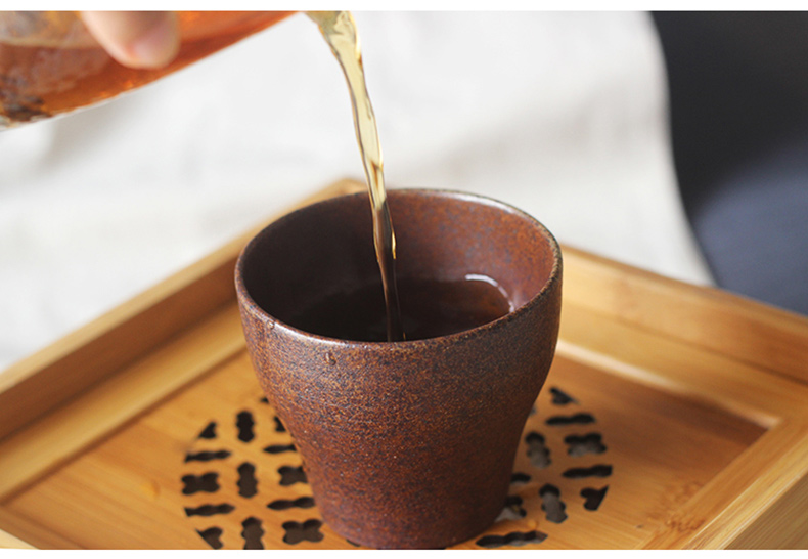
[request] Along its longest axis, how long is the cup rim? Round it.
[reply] Roughly 7 cm
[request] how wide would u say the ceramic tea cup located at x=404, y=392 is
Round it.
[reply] Roughly 7 cm
